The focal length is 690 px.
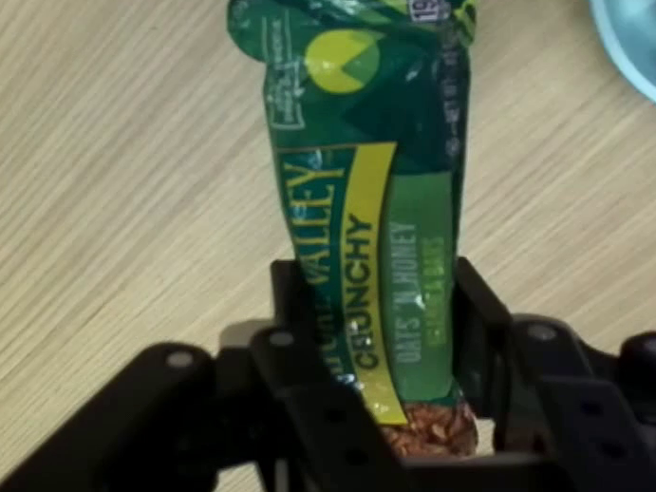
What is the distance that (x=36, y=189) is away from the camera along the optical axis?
0.295m

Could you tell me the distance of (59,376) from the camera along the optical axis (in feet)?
1.130

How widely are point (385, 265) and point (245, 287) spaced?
7.02 inches

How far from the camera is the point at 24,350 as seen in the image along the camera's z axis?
1.106 ft

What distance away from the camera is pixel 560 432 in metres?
0.096

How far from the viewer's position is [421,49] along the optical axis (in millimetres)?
126

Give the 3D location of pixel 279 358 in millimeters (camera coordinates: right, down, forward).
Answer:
(-9, 19, 119)

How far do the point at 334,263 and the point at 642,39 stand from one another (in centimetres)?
16.8

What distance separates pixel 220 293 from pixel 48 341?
9.4cm

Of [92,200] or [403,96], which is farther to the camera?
[92,200]

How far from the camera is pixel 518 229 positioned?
302 millimetres

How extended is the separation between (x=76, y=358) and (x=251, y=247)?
4.41 inches

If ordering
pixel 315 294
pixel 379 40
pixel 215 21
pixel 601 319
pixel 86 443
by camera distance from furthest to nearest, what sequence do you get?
pixel 601 319 → pixel 215 21 → pixel 315 294 → pixel 379 40 → pixel 86 443

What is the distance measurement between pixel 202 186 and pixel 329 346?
155 mm

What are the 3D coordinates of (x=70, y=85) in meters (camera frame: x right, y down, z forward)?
(-0.106, -0.066, 0.273)

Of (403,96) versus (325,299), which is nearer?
(403,96)

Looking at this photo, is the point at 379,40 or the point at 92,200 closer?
the point at 379,40

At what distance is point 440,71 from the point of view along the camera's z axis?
5.03 inches

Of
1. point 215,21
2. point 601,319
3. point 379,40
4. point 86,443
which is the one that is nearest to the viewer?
point 86,443

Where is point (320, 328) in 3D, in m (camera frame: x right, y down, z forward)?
(-0.002, 0.018, 0.155)

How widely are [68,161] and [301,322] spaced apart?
19.5 centimetres

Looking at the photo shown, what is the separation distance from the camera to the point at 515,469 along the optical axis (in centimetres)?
9.7

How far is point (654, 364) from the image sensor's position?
125 millimetres
